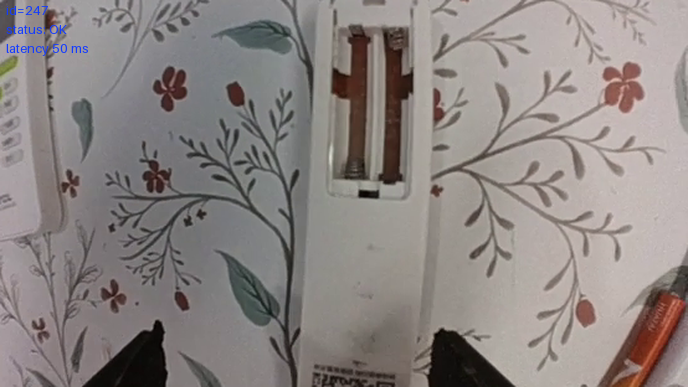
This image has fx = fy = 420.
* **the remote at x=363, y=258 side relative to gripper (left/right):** right
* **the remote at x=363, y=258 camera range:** 11.5 centimeters
